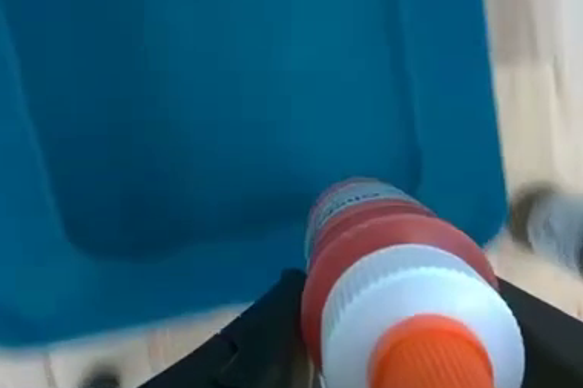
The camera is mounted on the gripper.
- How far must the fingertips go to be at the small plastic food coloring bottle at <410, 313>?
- About 42 millimetres.
